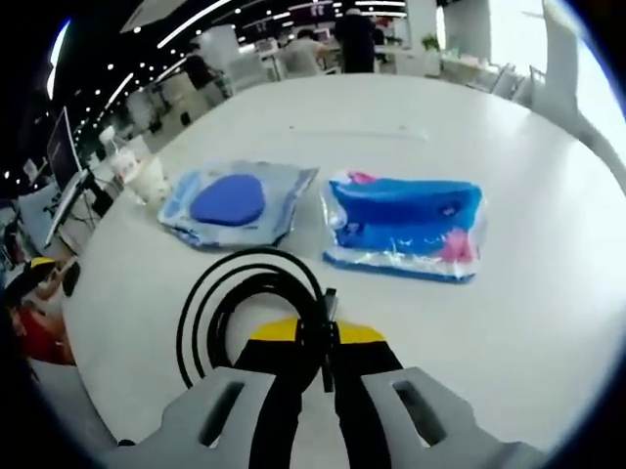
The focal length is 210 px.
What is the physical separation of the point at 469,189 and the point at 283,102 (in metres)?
0.530

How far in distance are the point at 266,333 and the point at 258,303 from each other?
74mm

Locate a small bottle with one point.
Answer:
(119, 161)

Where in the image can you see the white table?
(548, 293)

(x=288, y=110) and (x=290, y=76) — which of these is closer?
(x=288, y=110)

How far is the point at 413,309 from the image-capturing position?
0.129m

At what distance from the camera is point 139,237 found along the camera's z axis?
240 millimetres

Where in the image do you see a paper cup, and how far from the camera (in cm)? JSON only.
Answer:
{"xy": [147, 178], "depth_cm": 21.8}

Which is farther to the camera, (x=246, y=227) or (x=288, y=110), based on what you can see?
(x=288, y=110)

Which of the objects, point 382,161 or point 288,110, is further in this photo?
point 288,110

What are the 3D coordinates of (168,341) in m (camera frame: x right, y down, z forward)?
(-0.138, 0.103, 0.136)

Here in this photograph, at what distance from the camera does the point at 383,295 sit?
141 millimetres

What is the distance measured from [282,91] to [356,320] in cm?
73.4

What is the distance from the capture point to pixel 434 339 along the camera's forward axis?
11.2 cm

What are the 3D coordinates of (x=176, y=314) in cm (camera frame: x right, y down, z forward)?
(-13.5, 8.0, 15.4)

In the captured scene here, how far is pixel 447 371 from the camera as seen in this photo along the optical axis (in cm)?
9.4

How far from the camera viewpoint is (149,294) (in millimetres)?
172

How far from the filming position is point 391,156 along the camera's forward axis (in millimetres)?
243

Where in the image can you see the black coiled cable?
(249, 308)

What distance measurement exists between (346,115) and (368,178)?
0.727 ft

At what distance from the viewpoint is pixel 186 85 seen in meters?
2.743
